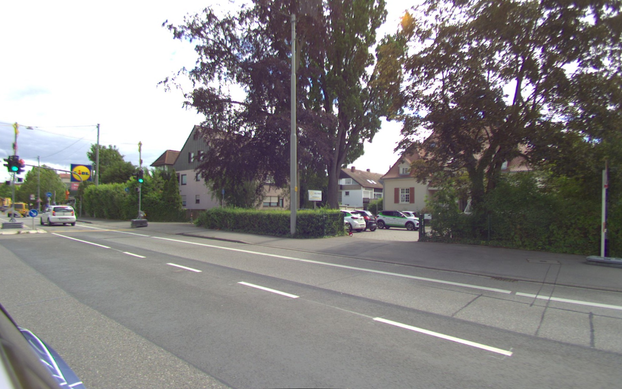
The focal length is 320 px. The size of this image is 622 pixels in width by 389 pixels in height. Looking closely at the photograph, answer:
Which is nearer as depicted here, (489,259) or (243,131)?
(489,259)

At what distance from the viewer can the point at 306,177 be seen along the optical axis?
115 feet

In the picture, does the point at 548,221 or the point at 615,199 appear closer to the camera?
the point at 615,199

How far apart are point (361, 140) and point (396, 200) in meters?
9.08

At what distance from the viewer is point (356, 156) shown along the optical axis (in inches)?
1249

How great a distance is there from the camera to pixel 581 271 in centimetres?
789

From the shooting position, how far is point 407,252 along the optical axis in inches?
432

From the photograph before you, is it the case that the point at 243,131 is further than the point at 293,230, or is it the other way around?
the point at 243,131

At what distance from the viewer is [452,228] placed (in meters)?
13.1

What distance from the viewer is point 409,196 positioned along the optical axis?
122 ft

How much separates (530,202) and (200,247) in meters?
12.3

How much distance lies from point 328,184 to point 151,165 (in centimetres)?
3045

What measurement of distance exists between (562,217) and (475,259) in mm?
3794

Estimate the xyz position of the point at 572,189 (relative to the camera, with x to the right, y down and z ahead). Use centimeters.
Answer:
(1061, -14, 1286)

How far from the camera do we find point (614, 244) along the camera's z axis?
31.2 ft

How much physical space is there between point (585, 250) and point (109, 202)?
34.9 metres

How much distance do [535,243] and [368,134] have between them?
23315 mm

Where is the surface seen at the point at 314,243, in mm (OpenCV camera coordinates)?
(364, 2068, 13624)

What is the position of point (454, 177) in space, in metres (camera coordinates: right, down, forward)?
(6.03, -0.65, 13.14)

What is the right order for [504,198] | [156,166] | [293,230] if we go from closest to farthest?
[504,198] < [293,230] < [156,166]

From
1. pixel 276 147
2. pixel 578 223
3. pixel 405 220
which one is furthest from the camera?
pixel 405 220

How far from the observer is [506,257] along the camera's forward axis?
32.5 ft

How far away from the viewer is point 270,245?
1354 cm
